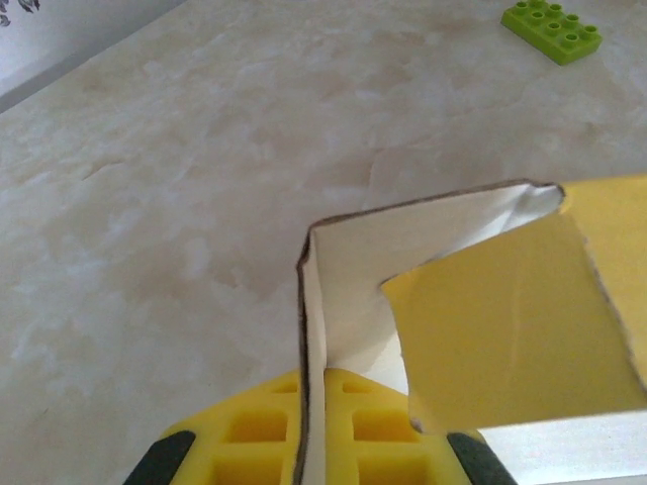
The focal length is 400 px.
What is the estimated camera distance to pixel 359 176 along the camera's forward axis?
238 millimetres

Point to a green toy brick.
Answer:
(552,29)

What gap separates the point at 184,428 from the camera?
6.5 centimetres

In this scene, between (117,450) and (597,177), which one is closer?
(117,450)

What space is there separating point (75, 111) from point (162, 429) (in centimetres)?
24.4

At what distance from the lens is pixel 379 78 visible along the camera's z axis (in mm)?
281

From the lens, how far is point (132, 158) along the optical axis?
263 mm

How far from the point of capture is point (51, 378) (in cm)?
19.2

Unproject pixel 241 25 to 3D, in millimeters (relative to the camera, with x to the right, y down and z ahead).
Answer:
(-64, -185, 331)

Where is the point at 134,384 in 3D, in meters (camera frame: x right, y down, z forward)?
(-0.086, 0.065, 0.186)

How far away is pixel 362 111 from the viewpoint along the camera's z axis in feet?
0.87

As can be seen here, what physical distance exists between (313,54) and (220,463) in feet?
0.99

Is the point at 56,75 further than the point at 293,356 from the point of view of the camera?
Yes

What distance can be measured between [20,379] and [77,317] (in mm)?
37

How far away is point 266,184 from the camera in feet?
0.79

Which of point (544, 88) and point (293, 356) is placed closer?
point (293, 356)

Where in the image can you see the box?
(343, 273)

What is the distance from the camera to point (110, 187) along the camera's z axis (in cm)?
25.2

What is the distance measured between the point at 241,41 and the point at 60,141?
156 millimetres
